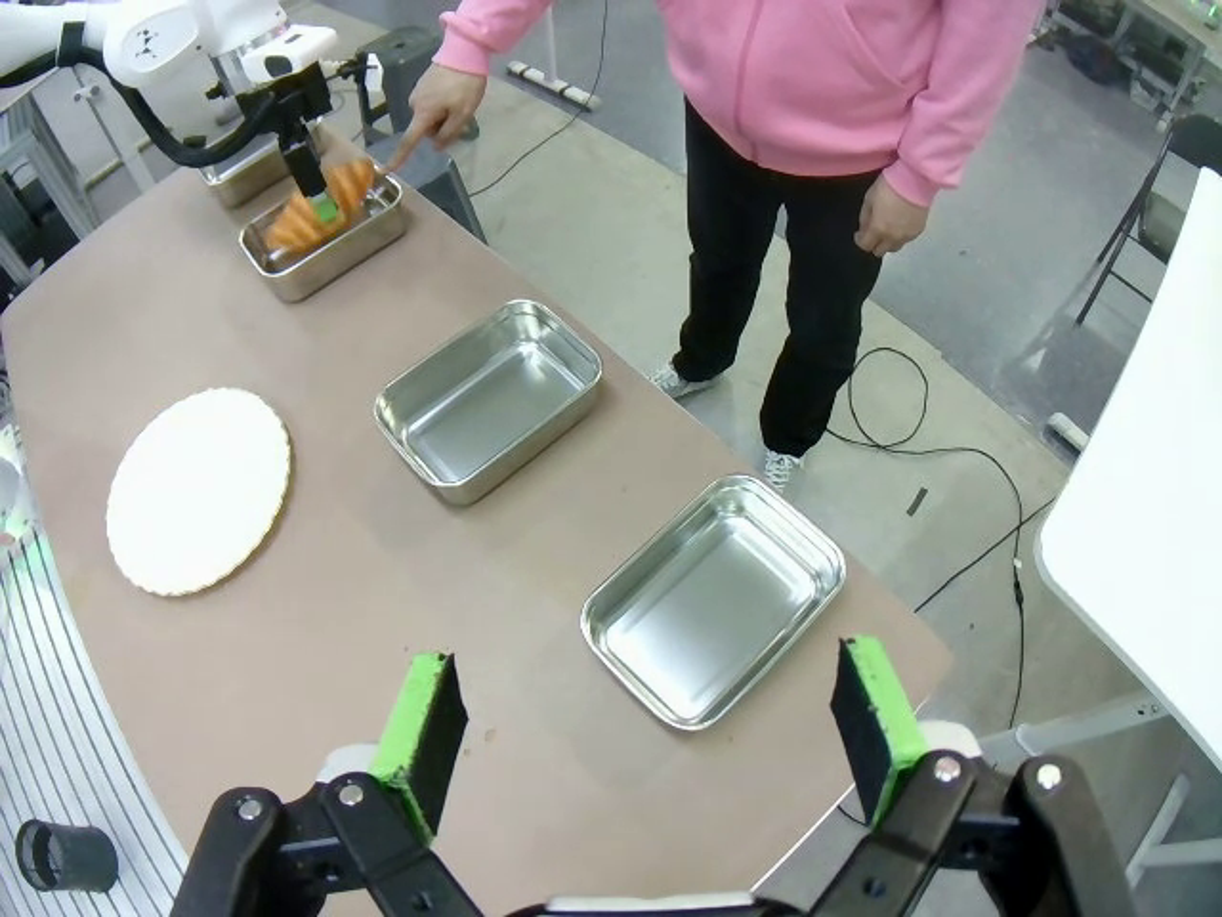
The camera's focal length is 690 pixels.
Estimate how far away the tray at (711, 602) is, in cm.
53.3
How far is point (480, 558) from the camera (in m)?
0.570
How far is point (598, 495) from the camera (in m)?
0.595
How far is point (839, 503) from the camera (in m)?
1.583
